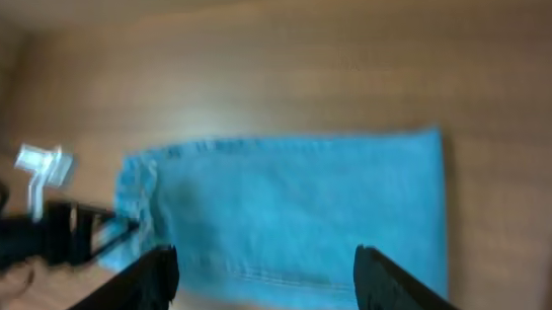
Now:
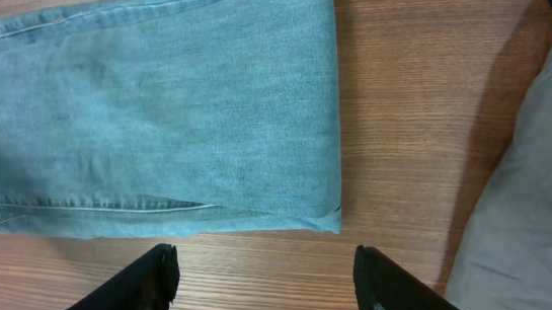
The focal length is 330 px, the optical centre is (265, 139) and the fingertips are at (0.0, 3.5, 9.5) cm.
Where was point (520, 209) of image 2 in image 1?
out of view
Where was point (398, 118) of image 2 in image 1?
[491, 246]
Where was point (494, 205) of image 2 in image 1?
out of view
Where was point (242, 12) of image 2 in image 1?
[378, 154]
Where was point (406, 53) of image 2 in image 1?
[495, 198]
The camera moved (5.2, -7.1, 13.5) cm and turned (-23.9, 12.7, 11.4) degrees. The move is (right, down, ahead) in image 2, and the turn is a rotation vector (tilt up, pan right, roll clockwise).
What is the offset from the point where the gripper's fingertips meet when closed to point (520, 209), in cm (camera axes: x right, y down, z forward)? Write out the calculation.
Same point in image 1: out of view, so can't triangulate
Depth: about 24.3 cm
Right of the camera: about 19.0 cm
Down from the camera: about 5.2 cm
From the fingertips = (right, down, depth) - fingertips = (19.0, 5.2, 24.3) - (0.0, 3.5, 9.5) = (19.0, 1.7, 14.8) cm
If I closed now, would that point be between the fingertips? no
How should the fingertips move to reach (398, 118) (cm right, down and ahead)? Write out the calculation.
Same point in image 1: (491, 246)
Lens distortion: small
With the camera's turn undone = (491, 246) rotated by (23.9, -12.7, -11.4) degrees = (395, 67)
Disparity in y = 67 - 118 = -51 px
Pixels from centre = 67 - 139 = -72 px
Depth = (focal length * move down - pixels from centre * move ahead) / disparity = (330 * (-7.1) - (-72) * 13.5) / (-51) = (-2343 - (-972)) / (-51) = -1371 / (-51) = 26.9 cm
Right of the camera = (x - centre x) * depth / focal length = (398 - 265) * 26.9 / 330 = 10.8 cm
Down from the camera = (y - centre y) * depth / focal length = (118 - 139) * 26.9 / 330 = -1.7 cm
From the fingertips = (right, down, depth) - fingertips = (10.8, -1.7, 26.9) - (0.0, 3.5, 9.5) = (10.8, -5.2, 17.4) cm
If I closed now, would that point be between the fingertips? no
